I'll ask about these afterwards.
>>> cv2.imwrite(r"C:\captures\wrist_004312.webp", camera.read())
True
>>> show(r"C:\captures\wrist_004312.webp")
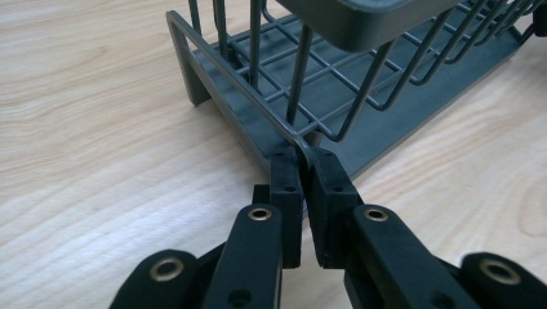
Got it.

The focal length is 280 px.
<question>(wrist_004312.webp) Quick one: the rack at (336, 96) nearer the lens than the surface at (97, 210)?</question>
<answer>no</answer>
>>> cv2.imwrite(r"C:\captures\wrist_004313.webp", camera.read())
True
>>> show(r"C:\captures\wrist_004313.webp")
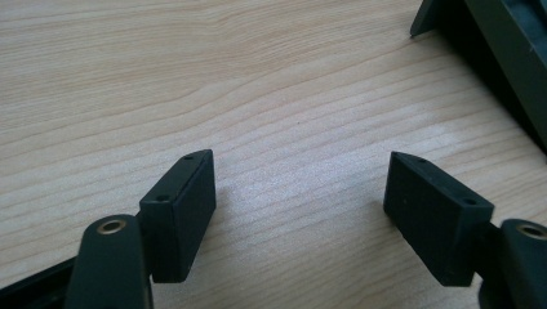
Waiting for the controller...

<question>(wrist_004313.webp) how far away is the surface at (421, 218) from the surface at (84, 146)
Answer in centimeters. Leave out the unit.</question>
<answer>12.9</answer>
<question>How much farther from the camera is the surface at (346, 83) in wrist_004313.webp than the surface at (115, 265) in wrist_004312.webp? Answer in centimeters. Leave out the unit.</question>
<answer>2.0</answer>
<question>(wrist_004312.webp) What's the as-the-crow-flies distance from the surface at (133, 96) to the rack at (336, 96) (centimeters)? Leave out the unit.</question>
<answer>11.9</answer>
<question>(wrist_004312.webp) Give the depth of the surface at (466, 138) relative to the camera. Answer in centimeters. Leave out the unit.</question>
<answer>17.0</answer>
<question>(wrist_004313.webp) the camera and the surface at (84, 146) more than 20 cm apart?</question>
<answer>no</answer>
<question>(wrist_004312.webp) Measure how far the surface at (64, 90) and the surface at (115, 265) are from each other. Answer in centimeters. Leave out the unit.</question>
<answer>11.2</answer>
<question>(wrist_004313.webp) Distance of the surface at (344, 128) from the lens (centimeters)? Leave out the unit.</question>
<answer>12.5</answer>
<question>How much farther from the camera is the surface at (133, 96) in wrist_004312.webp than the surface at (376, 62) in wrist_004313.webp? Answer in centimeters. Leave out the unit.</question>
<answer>2.2</answer>
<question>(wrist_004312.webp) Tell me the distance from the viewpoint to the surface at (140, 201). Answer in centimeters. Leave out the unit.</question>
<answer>13.3</answer>
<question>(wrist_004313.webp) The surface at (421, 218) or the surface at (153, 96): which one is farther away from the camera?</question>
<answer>surface at (153, 96)</answer>
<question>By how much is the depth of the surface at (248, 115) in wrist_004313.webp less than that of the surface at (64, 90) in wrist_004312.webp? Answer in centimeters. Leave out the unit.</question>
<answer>3.6</answer>
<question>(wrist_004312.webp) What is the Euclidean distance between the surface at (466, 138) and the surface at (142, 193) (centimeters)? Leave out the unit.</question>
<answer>18.7</answer>
